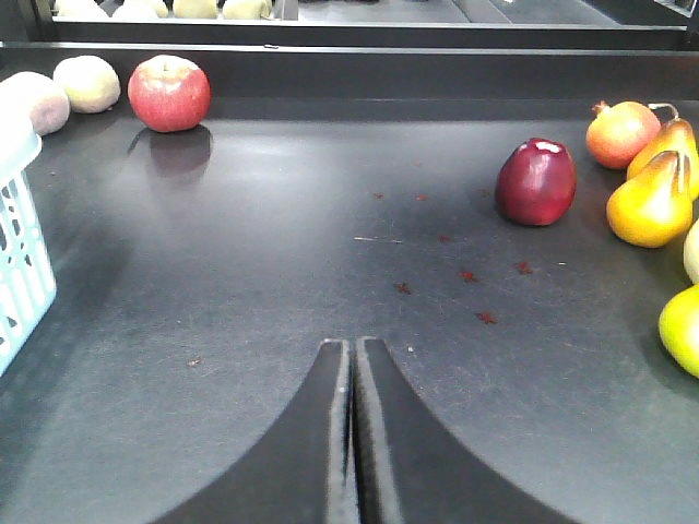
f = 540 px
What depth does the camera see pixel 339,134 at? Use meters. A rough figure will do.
0.74 m

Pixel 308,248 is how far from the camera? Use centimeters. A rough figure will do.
53 cm

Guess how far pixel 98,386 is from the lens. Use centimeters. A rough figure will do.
38 cm

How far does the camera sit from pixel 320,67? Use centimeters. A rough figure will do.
80 cm

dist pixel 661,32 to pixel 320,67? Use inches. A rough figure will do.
23 in

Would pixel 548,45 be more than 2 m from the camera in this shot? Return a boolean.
False

